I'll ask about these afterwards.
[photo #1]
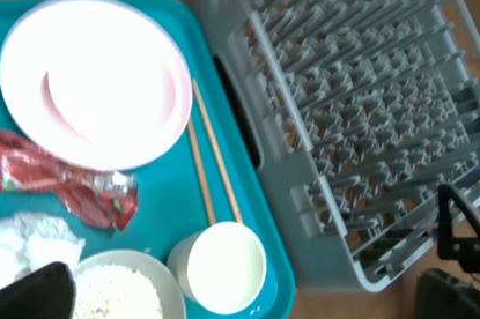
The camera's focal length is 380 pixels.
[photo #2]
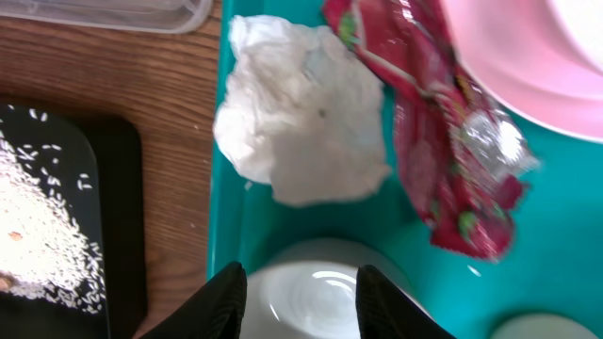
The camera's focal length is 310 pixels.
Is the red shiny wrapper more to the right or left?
Right.
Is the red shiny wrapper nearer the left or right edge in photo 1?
Left.
